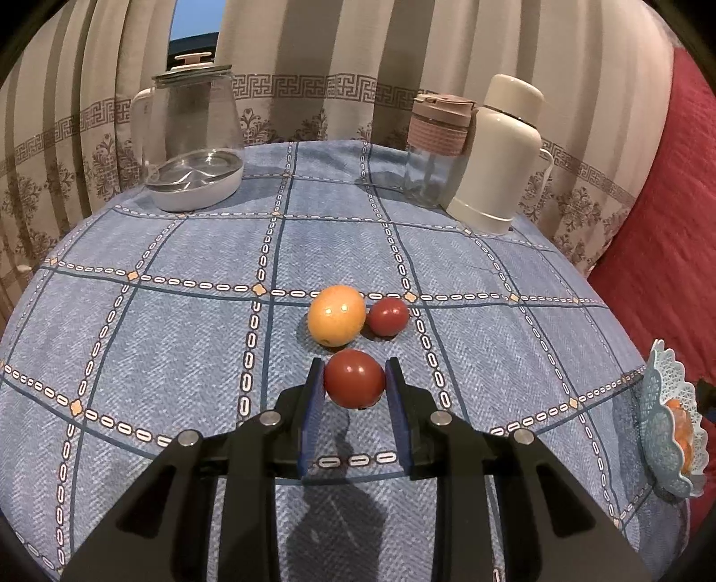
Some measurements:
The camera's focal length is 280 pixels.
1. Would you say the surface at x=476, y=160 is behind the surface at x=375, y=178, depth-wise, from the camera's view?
no
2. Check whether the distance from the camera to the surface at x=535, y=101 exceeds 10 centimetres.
yes
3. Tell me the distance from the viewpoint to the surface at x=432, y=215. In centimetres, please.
37.4
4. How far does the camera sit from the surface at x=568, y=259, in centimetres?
70.9
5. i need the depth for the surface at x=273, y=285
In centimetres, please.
21.9
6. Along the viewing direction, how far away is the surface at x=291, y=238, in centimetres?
26.9
